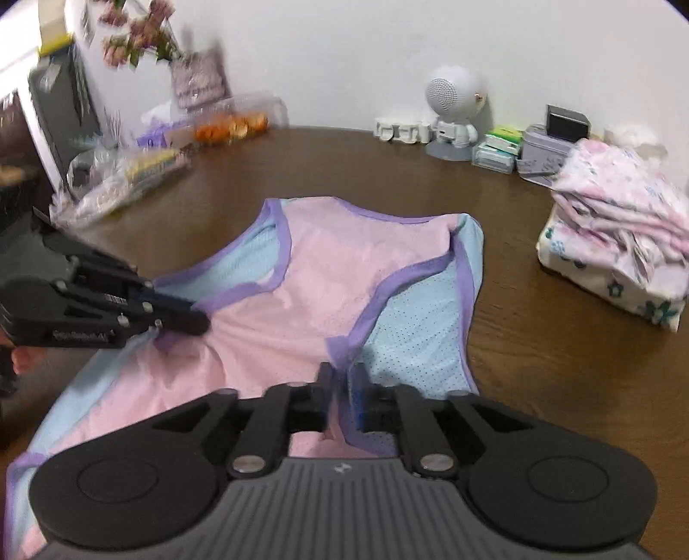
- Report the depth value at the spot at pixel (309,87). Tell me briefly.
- The depth of the spot at pixel (309,87) is 55.8 centimetres.
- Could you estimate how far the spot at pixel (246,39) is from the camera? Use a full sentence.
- The camera sees the spot at pixel (246,39) at a depth of 55.3 centimetres.
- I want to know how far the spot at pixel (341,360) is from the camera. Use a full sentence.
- The z-distance from the camera to the spot at pixel (341,360) is 19.1 centimetres.
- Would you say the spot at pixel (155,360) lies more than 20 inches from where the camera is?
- no
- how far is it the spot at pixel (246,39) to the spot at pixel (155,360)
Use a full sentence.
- The vector from the spot at pixel (246,39) to the spot at pixel (155,360) has a length of 74.2 centimetres.
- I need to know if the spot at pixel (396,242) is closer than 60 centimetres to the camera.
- yes
